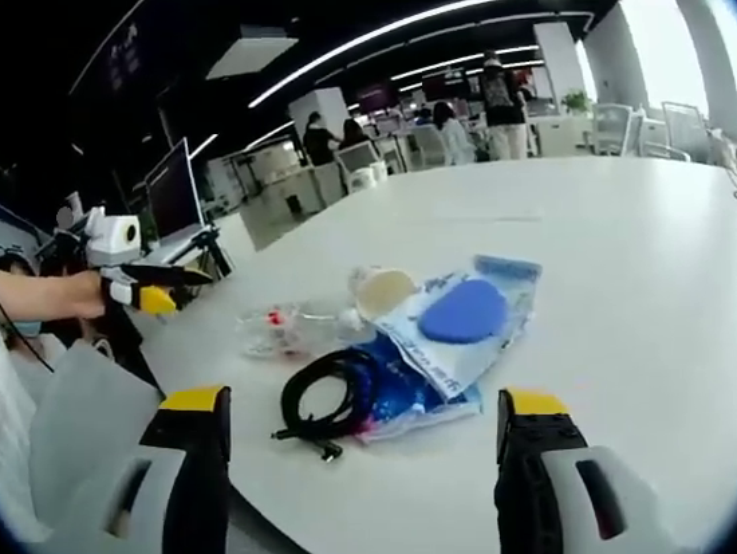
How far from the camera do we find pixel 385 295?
1.086 ft

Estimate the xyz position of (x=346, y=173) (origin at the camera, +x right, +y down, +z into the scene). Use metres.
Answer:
(-0.251, -1.191, 3.117)

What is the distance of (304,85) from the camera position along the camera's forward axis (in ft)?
14.985

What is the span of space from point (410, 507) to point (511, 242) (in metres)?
0.403

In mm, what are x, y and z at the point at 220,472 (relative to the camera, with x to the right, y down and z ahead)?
(-41, 56, 58)

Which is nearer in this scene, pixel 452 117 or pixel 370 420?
pixel 370 420

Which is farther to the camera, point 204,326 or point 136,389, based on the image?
point 204,326

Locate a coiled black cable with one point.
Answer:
[327, 397]

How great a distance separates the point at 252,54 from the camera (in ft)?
7.771

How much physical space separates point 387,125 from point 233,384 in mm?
3808

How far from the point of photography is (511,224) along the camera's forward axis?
1.545ft

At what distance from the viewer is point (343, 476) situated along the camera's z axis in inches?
7.31

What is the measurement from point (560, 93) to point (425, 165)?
3.496m

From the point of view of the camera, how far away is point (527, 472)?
56mm

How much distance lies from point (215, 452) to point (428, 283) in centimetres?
30.7

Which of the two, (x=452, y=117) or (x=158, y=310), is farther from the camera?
(x=452, y=117)

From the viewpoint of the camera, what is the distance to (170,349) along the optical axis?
45.0cm

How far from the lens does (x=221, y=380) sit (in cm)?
33.3
